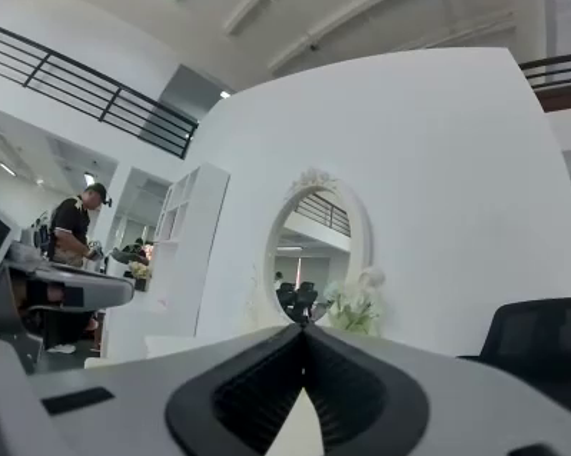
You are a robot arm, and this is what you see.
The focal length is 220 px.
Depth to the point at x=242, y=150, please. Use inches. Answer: 70 in.
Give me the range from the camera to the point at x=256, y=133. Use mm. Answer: 1664 mm.
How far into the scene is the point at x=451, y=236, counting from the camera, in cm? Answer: 52 cm.
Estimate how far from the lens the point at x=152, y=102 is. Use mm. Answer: 3264 mm.
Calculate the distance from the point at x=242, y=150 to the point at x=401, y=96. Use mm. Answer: 1335 mm.
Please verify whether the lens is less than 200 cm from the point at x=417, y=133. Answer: Yes.
